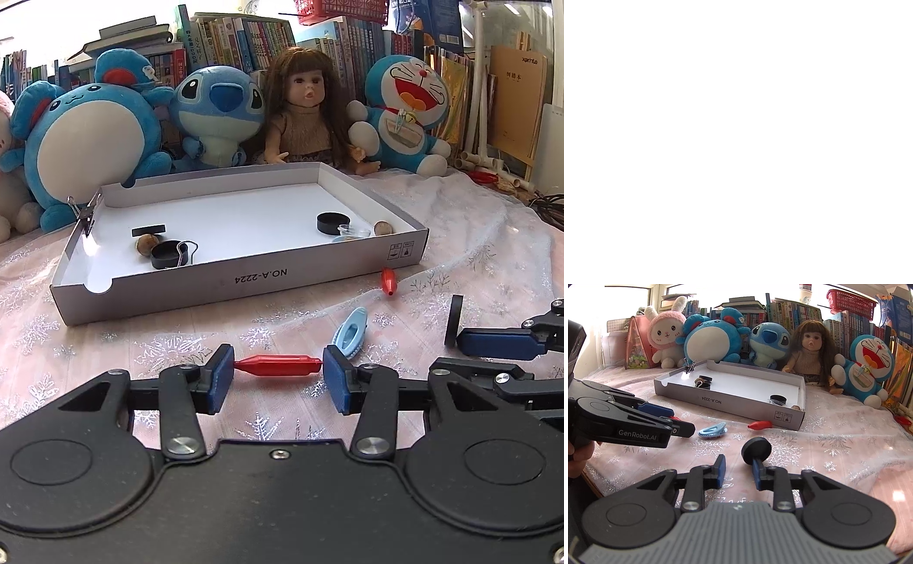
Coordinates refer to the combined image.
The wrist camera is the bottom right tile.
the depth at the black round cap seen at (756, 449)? That's 14.0 cm.
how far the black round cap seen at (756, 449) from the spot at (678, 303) About 62.3 cm, straight-line.
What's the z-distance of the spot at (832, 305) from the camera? Close to 44.8 cm.
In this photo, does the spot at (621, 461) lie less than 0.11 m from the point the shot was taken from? no
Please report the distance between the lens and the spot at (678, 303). About 46.1 cm.
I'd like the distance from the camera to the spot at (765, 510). 5.3 cm or so.
